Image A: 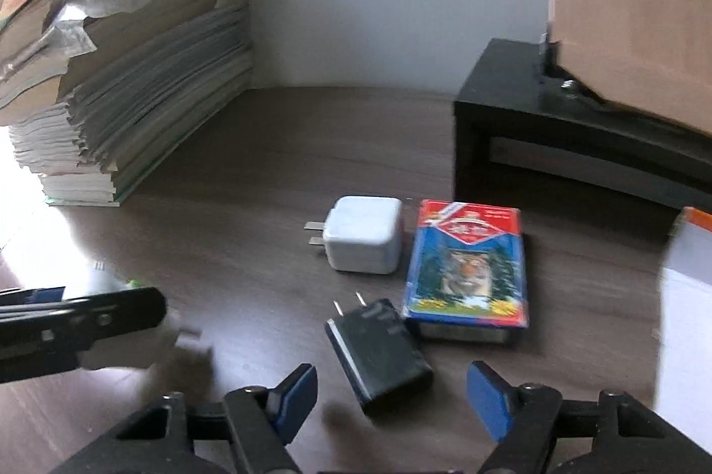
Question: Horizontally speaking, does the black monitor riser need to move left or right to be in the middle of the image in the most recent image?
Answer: left

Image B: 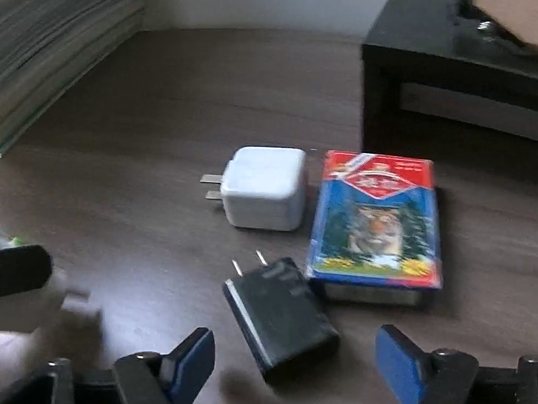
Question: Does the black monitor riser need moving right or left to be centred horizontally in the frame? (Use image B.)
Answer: left

